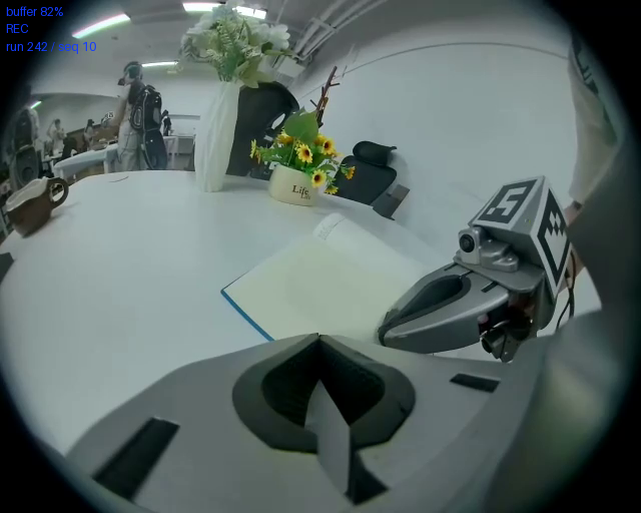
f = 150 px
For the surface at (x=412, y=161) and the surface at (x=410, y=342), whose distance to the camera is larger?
the surface at (x=412, y=161)

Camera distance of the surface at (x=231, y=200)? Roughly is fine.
approx. 25 cm

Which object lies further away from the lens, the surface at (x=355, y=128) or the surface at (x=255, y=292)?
the surface at (x=355, y=128)

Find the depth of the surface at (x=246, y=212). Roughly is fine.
approx. 24 cm

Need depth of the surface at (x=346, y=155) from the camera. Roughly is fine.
approx. 131 cm

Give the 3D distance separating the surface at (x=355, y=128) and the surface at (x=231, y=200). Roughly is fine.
approx. 153 cm

